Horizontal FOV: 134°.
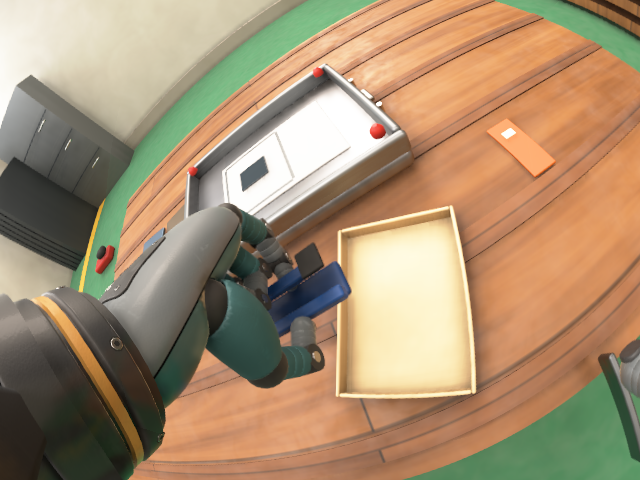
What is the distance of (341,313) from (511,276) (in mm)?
174

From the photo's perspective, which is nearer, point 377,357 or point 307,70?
point 377,357

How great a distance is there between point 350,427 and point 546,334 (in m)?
0.209

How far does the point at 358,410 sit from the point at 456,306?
0.140 meters

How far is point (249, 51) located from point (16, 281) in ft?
8.573

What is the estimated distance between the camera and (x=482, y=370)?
7.76 inches

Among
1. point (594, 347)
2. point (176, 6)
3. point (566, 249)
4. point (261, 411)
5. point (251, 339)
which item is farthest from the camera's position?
point (176, 6)

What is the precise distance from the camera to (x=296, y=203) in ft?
1.027

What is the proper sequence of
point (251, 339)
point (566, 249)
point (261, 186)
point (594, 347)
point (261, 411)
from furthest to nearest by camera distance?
point (261, 186) > point (261, 411) > point (566, 249) > point (594, 347) > point (251, 339)

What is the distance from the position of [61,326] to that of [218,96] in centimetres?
158.6

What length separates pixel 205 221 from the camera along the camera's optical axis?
0.112m

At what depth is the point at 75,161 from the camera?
62.52 inches

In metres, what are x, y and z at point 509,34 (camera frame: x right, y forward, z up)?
(0.355, 0.323, 0.385)

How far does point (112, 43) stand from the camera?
1296 mm

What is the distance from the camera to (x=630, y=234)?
151 millimetres

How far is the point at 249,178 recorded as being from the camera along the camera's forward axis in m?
0.424

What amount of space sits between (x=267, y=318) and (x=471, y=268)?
0.217m

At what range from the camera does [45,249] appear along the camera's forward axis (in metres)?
1.476

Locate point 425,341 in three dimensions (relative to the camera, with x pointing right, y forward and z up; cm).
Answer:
(9.9, 23.2, -9.5)

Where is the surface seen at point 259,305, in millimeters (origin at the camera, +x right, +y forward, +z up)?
(-24, 105, -26)

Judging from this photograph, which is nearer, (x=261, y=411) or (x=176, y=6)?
(x=261, y=411)

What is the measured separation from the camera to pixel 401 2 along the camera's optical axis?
546 millimetres

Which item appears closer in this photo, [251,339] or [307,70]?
[251,339]
